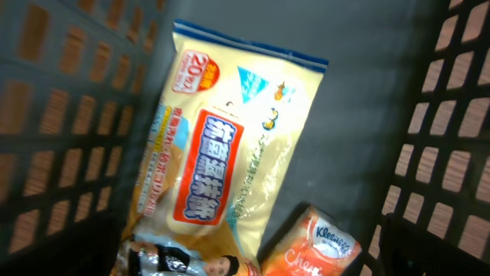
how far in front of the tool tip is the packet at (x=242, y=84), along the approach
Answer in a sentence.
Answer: The approach depth from the fingertips to the packet at (x=242, y=84) is about 13.6 centimeters.
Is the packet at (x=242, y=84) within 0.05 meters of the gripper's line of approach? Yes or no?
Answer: Yes
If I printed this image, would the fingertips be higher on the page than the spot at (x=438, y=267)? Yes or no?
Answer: Yes.
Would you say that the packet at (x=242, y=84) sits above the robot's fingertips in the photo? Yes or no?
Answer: Yes.
